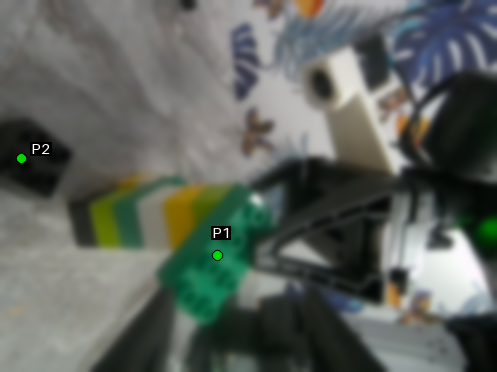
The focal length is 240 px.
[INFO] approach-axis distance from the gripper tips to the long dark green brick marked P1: 2.4 cm.
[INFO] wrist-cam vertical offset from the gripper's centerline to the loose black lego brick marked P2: Up by 3.4 cm.
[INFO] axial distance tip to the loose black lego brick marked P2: 5.1 cm.
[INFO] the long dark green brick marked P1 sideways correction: Left by 1.1 cm.
